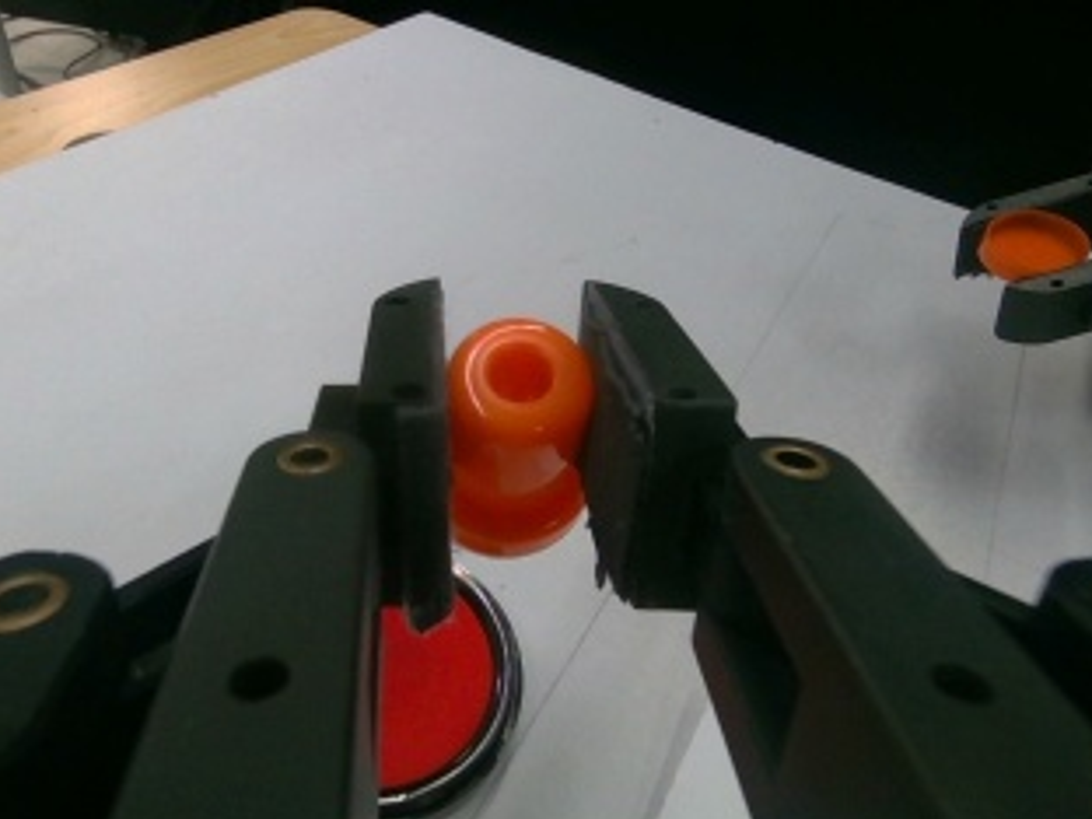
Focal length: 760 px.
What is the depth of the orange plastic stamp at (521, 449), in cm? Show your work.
Real span ≈ 3.2 cm
Edge pixels: (521, 320), (521, 554)
Apparent span = 554 − 320 = 234 px
Distance from the camera = focal length × real span ÷ apparent span = 760 × 3.2 ÷ 234 = 10.4 cm
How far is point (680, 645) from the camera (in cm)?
20.0
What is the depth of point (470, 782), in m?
0.158
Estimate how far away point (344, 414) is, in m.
0.087
